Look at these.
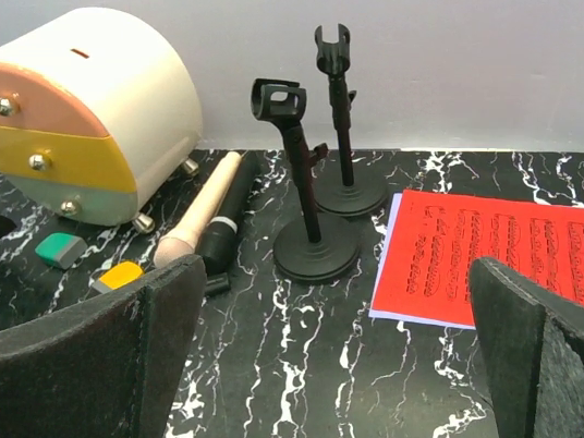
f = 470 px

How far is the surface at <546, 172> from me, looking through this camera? about 64.2 cm
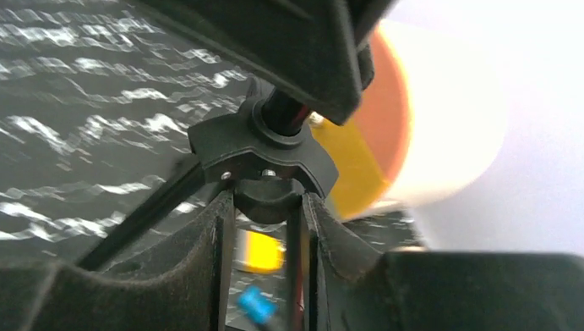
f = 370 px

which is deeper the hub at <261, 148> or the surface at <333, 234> the hub at <261, 148>
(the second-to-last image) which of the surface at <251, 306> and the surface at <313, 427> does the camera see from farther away the surface at <251, 306>
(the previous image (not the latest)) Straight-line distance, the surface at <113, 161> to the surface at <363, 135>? about 37.0 cm
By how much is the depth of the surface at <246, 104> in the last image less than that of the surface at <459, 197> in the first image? 48.1 cm
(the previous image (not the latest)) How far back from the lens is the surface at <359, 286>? about 56.2 cm
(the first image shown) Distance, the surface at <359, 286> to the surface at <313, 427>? about 17.1 cm
